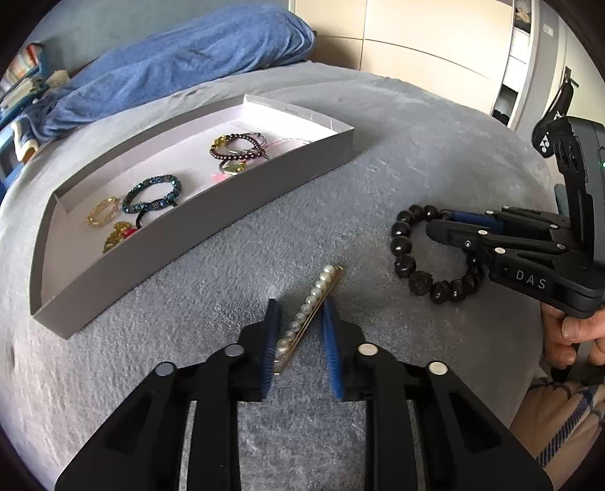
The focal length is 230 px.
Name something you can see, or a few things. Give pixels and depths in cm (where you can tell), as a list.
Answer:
- gold bar (310, 302): 11.6 cm
- grey plush bed cover (378, 151): 23.3 cm
- teal beaded bracelet (151, 193)
- shallow cardboard tray (189, 230): 12.8 cm

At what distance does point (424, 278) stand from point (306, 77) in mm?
687

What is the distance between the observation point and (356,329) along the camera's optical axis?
9.0 centimetres

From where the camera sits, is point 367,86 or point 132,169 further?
point 367,86

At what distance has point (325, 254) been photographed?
140 millimetres

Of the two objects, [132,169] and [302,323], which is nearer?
[302,323]

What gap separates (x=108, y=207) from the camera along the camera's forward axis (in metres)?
0.17

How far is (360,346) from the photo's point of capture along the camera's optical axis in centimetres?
7.6

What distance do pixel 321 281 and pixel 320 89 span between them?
1.641 feet

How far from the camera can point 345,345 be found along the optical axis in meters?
0.08

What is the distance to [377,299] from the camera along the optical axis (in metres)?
0.12

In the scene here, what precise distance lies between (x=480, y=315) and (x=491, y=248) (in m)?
0.04

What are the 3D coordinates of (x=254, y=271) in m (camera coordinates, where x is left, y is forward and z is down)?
(0.027, 0.131, 0.012)

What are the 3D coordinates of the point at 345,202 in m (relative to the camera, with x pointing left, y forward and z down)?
(-0.033, 0.173, -0.036)

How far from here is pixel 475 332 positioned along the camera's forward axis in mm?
104

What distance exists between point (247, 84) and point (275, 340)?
0.63m

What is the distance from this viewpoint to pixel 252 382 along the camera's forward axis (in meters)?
0.06
